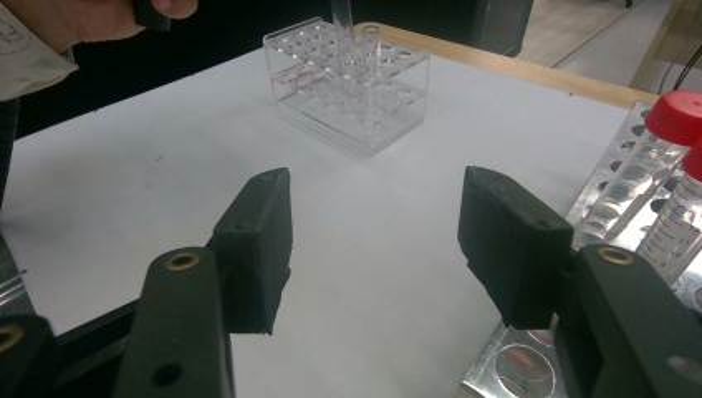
Is the spot at pixel (53, 158) nearer to the camera than the spot at pixel (85, 118), or the other way round? Tell me briefly.
Answer: The spot at pixel (53, 158) is the nearer one.
I want the depth gap: how far behind the spot at pixel (664, 153) is the spot at pixel (598, 24), in centimetres? Tell me briefly.
Answer: 229 cm, approximately.
What's farther from the viewpoint: the spot at pixel (514, 271) or the spot at pixel (300, 360)? Tell me briefly.
Answer: I think the spot at pixel (300, 360).
From the spot at pixel (300, 360), how far is the spot at pixel (399, 271), in centimetres? Tell me briefly.
Answer: About 8 cm.
Quick check: how far is the spot at pixel (664, 153) from the spot at pixel (53, 158), in centimetres? Tell me briefly.
Answer: Approximately 47 cm.
How distant is the spot at pixel (598, 24) from the spot at pixel (85, 118), in centimetres? Tell me briefly.
Answer: Close to 303 cm.
